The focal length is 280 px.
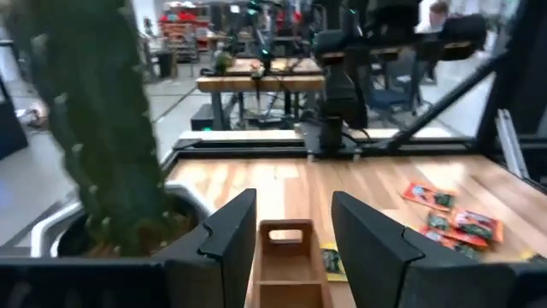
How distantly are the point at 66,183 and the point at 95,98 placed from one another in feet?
8.61

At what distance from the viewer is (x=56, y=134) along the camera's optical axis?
16.9 cm

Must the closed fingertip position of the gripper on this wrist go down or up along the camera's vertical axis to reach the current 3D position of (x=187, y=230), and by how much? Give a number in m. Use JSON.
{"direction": "down", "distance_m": 0.047}

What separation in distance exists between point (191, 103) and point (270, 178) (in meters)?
4.06

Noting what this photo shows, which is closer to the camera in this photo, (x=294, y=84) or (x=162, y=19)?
(x=294, y=84)

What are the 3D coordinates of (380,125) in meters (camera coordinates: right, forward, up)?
(1.115, 2.924, 0.327)

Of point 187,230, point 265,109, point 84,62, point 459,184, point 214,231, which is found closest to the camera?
point 214,231

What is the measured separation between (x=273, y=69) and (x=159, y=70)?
440.3cm

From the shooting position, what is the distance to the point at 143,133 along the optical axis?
191 mm

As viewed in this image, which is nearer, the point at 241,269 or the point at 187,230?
the point at 241,269

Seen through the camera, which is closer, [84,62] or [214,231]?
[214,231]

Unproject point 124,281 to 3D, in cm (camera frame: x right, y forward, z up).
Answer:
(-1.9, 3.4, -1.6)

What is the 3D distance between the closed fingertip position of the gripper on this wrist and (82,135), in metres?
0.14

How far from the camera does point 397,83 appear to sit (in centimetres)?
287.4

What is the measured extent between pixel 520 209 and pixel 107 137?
0.61 meters

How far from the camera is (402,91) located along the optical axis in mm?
2923

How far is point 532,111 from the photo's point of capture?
627 mm

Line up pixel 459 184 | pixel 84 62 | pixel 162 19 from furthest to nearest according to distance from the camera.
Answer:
pixel 162 19 > pixel 459 184 > pixel 84 62

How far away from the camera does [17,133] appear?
9.019 ft

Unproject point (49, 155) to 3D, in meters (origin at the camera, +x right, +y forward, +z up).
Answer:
(-2.235, 2.714, 0.010)

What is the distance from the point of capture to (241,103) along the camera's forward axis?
2.85 metres

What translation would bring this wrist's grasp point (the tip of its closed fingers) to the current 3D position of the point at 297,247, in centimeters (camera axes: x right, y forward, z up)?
(1.9, 25.1, -10.0)

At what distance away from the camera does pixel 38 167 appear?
97.35 inches

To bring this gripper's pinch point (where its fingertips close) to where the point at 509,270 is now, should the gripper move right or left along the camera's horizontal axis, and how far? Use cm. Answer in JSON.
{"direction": "right", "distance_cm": 2.2}

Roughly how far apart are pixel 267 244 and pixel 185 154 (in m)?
0.38

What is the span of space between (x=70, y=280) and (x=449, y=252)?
7.1 cm

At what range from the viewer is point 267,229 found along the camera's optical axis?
350mm
